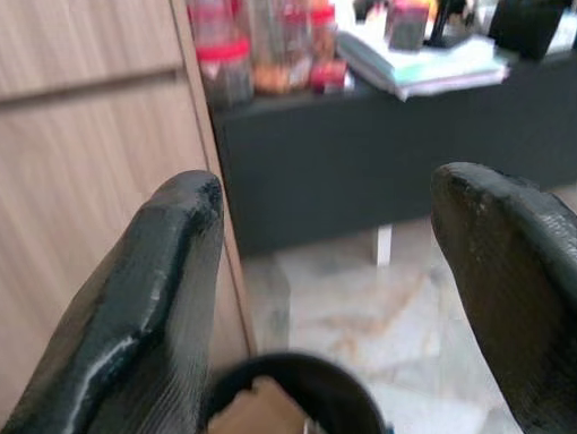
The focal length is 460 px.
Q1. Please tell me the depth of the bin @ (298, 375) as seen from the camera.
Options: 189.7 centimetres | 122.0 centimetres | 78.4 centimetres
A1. 78.4 centimetres

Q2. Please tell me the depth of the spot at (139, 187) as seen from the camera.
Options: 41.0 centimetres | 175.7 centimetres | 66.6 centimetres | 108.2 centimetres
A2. 66.6 centimetres

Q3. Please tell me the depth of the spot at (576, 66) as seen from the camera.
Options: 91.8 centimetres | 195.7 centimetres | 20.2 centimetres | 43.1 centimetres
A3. 91.8 centimetres

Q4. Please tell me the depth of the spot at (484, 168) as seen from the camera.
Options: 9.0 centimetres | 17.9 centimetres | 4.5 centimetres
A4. 9.0 centimetres

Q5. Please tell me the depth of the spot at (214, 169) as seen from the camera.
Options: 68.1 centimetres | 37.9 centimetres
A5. 68.1 centimetres

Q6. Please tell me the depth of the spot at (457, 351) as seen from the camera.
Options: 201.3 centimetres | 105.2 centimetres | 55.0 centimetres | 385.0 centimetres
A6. 105.2 centimetres

